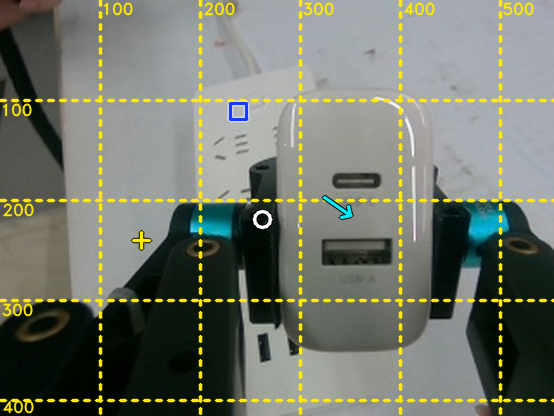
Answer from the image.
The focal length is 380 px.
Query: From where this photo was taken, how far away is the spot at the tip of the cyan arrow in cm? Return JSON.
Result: {"value_cm": 8.6}
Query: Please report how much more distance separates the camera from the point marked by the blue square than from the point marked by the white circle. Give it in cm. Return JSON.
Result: {"value_cm": 16.8}
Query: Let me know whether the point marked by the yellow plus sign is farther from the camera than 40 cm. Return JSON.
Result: {"value": false}
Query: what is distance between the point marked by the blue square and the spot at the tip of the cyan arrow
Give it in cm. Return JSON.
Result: {"value_cm": 18.5}
